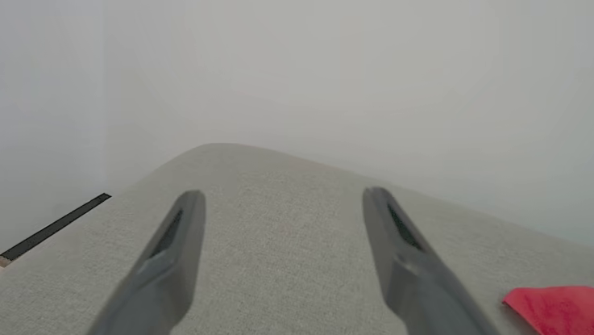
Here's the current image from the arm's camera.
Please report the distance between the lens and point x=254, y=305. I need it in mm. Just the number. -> 305
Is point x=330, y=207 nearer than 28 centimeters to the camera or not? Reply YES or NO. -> NO
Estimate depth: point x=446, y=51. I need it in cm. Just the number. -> 57.7
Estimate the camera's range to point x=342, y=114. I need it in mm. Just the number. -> 658
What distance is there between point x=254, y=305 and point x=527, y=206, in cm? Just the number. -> 54.4
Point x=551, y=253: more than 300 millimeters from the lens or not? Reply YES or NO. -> YES
